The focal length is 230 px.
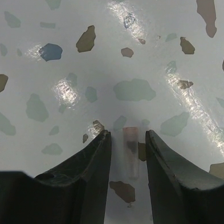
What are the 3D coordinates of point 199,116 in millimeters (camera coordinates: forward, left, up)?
(147, -59, -3)

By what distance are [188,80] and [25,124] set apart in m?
0.116

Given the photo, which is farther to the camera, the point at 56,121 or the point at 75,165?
the point at 56,121

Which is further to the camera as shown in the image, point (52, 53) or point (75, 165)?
point (52, 53)

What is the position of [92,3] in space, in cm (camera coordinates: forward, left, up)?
(15.0, 1.3, 7.3)

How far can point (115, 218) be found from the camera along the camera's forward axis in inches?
6.21

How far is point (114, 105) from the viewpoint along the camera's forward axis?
15.3 cm

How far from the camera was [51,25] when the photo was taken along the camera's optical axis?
15.4cm

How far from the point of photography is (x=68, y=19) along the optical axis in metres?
0.152

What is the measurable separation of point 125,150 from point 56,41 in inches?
3.45

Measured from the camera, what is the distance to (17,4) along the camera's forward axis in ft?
0.510

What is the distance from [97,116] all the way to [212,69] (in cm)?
8.3

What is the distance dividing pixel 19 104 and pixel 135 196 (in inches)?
4.06

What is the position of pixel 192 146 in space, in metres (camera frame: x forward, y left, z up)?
(0.148, -0.054, -0.024)

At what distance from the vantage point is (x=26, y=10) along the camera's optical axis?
0.509 feet

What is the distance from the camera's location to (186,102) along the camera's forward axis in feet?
0.482

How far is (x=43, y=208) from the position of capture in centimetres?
4.5

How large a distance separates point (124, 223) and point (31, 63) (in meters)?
0.129

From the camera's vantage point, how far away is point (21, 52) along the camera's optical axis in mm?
157

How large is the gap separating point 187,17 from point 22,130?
0.136 m

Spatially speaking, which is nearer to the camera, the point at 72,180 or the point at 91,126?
the point at 72,180
